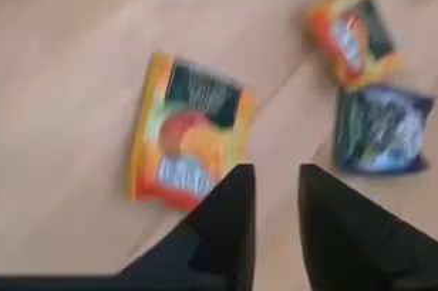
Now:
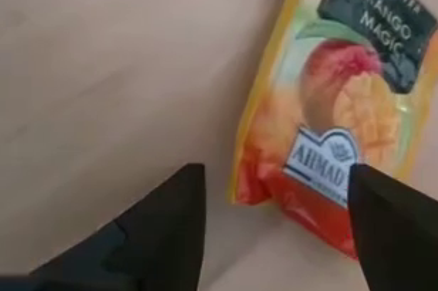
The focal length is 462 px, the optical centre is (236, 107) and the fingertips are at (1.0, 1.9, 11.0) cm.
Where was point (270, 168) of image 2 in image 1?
[150, 181]
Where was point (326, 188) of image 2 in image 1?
[185, 187]
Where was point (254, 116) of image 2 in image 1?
[139, 159]
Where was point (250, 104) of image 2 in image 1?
[135, 154]
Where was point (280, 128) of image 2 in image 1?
[153, 162]
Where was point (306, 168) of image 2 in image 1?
[171, 179]
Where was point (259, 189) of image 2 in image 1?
[147, 192]
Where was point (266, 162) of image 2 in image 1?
[147, 179]
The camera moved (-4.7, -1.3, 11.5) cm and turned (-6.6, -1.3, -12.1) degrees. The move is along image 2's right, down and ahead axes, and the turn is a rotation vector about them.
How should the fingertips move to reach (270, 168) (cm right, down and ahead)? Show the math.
In image 1: (150, 181)
Lens distortion: small
With the camera's turn undone = (150, 181) rotated by (6.6, 1.3, 12.1) degrees = (154, 109)
Shift in x = 154 - 270 = -116 px
Pixels from centre = 154 - 236 = -82 px
Depth = (focal length * move right - pixels from centre * move ahead) / shift = (462 * (-4.7) - (-82) * 11.5) / (-116) = (-2171.4 - (-943)) / (-116) = -1228.4 / (-116) = 10.6 cm
Right of the camera = (x - centre x) * depth / focal length = (270 - 236) * 10.6 / 462 = 0.8 cm
Down from the camera = (y - centre y) * depth / focal length = (168 - 107) * 10.6 / 462 = 1.4 cm
From the fingertips = (right, down, depth) - fingertips = (0.8, 1.4, 10.6) - (1.0, 1.9, 11.0) = (-0.2, -0.5, -0.4) cm
Between the fingers? yes
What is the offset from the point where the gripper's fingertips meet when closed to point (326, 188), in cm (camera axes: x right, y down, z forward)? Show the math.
In image 1: (185, 187)
Lens distortion: small
With the camera's turn undone = (185, 187) rotated by (6.6, 1.3, 12.1) degrees = (186, 122)
Shift in x = 186 - 326 = -140 px
Pixels from centre = 186 - 236 = -50 px
Depth = (focal length * move right - pixels from centre * move ahead) / shift = (462 * (-4.7) - (-50) * 11.5) / (-140) = (-2171.4 - (-575)) / (-140) = -1596.4 / (-140) = 11.4 cm
Right of the camera = (x - centre x) * depth / focal length = (326 - 236) * 11.4 / 462 = 2.2 cm
Down from the camera = (y - centre y) * depth / focal length = (188 - 107) * 11.4 / 462 = 2.0 cm
From the fingertips = (right, down, depth) - fingertips = (2.2, 2.0, 11.4) - (1.0, 1.9, 11.0) = (1.2, 0.1, 0.4) cm
Between the fingers? yes
